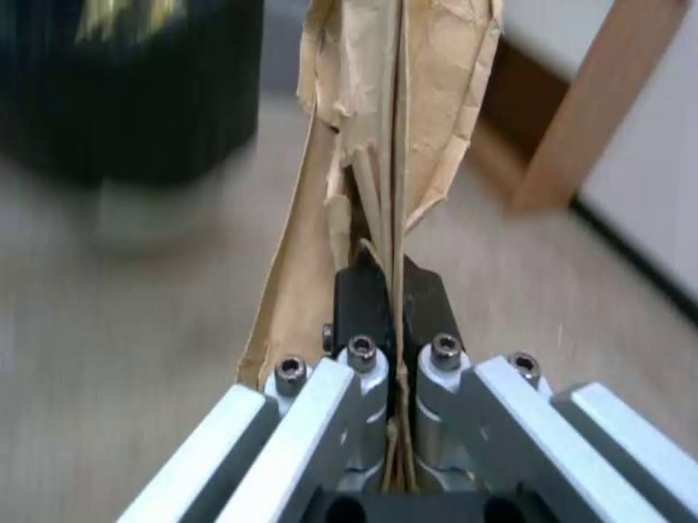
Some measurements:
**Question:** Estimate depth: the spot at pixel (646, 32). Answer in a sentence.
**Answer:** From the viewpoint of this photo, the spot at pixel (646, 32) is 75.6 centimetres away.

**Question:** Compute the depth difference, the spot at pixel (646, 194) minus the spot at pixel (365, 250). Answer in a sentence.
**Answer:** Along the optical axis, the spot at pixel (646, 194) lies beyond the spot at pixel (365, 250) by 77.3 centimetres.

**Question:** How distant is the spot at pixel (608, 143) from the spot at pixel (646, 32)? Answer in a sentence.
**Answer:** The spot at pixel (608, 143) lies at a distance from the spot at pixel (646, 32) of about 21.5 centimetres.

